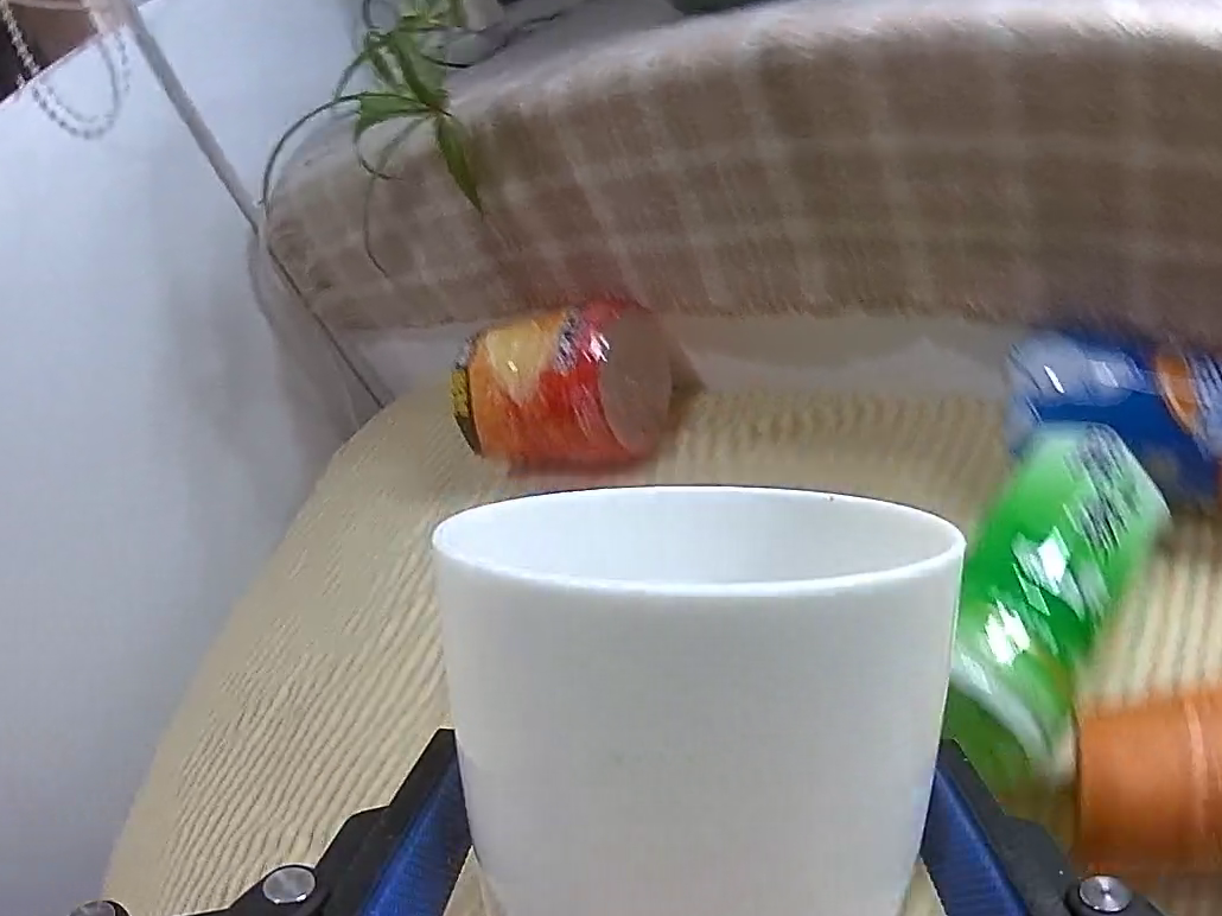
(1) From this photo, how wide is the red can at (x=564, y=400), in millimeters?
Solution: 90 millimeters.
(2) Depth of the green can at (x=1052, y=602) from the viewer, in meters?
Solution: 0.208 meters.
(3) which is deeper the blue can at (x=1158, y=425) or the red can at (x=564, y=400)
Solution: The red can.
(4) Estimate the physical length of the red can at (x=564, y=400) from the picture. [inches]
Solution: 5.4 inches.
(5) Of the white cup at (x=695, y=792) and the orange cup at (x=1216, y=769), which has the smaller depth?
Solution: The white cup.
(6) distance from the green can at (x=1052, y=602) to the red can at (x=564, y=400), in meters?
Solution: 0.256 meters.
